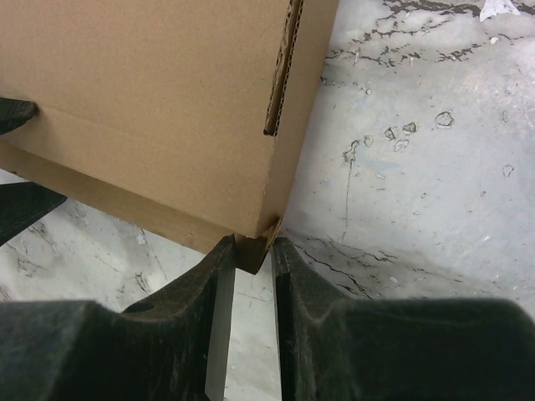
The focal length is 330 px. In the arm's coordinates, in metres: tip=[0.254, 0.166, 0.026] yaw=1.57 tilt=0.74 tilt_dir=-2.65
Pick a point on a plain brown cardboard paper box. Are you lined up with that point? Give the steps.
Plain brown cardboard paper box: at (160, 96)
Going straight down, the gripper lands at: (254, 242)
Error right in the image ≈ -0.024 m
Error up in the image ≈ 0.062 m
Image right, in the arm's axes = (cos(yaw), sin(yaw)) = (cos(1.57), sin(1.57)) = (0.001, 1.000)
Image up, in the arm's axes = (-sin(yaw), cos(yaw)) = (-1.000, 0.001)
Move = error right · image right + error up · image up = -0.024 · (0.001, 1.000) + 0.062 · (-1.000, 0.001) = (-0.062, -0.024) m
Target = tip + move = (0.254, 0.166) + (-0.062, -0.024) = (0.192, 0.142) m
Length of the move = √((-0.062)² + (-0.024)²) = 0.066 m
Lined up (within 0.02 m)? 0.066 ≥ 0.02, so no
